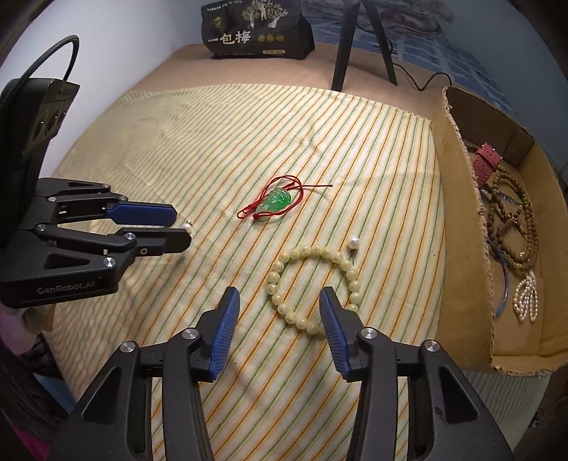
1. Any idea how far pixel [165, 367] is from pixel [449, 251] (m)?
0.177
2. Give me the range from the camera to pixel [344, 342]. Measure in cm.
7.3
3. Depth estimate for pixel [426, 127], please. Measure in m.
0.194
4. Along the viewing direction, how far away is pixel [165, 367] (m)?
0.055
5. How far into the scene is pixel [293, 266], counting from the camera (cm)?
14.6
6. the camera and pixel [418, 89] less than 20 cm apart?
Nope.
